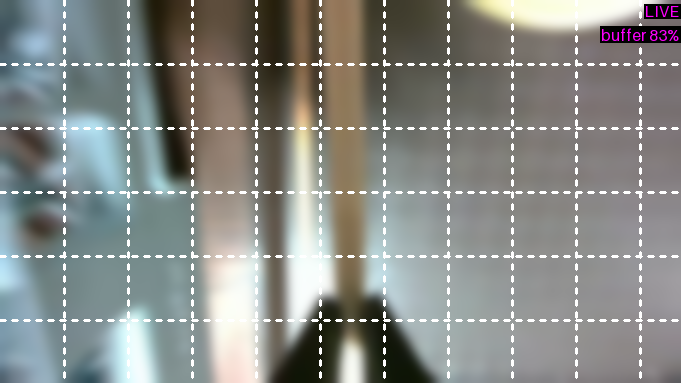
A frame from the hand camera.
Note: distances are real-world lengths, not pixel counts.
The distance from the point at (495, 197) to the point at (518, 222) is 2.0 cm.
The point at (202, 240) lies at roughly 17.8 cm from the camera.
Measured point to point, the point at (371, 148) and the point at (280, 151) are 4.3 cm apart.
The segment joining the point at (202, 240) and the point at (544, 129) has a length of 18.0 cm.
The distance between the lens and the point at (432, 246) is 18.5 cm.
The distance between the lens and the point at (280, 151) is 16.4 cm.
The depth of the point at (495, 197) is 17.8 cm.
